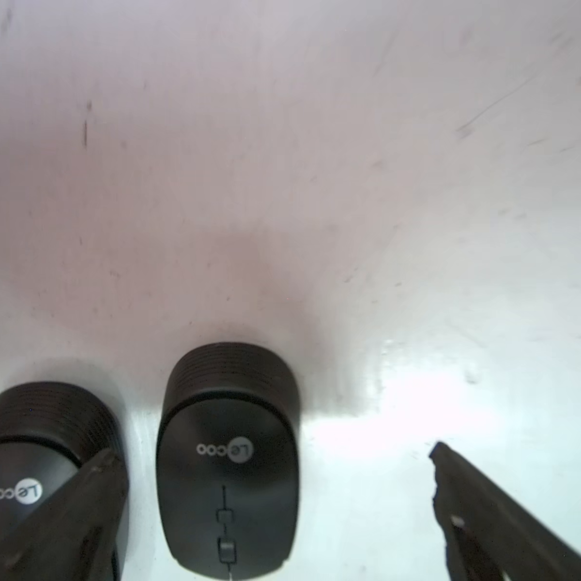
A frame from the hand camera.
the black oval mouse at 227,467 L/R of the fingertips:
Left
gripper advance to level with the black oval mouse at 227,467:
18 millimeters
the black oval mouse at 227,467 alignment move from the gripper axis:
18 millimeters left / 25 millimeters down
